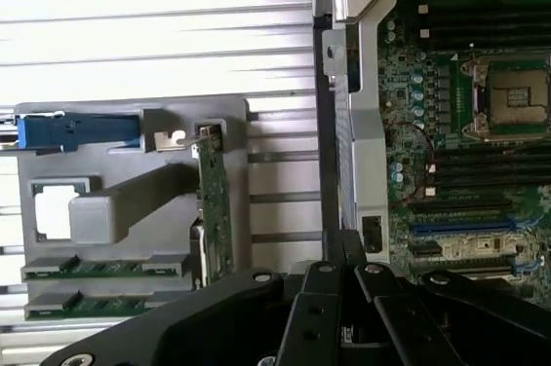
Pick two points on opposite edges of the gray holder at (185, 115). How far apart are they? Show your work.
Real size ≈ 21.6 cm
Edges: (21, 188), (247, 181)
Size in pixels = √((247 - 21)² + (188 - 181)²) = 226 px
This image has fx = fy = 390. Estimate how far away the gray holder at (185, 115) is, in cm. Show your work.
Depth = focal length · real size / size in pixels = 390 · 21.6 / 226 = 37.3 cm
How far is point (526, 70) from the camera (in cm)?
33.8
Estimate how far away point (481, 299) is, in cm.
9.5
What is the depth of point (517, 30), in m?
0.34
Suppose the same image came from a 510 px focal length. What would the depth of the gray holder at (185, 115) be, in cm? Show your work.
Depth = focal length · real size / size in pixels = 510 · 21.6 / 226 = 48.7 cm
